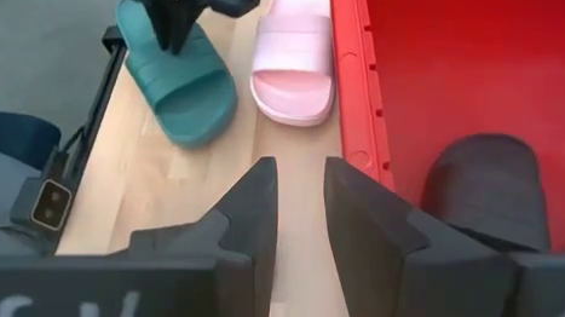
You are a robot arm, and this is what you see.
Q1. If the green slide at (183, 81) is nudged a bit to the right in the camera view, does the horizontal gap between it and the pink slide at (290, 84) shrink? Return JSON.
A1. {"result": "yes"}

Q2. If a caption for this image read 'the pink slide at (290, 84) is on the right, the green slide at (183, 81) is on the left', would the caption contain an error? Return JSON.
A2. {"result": "no"}

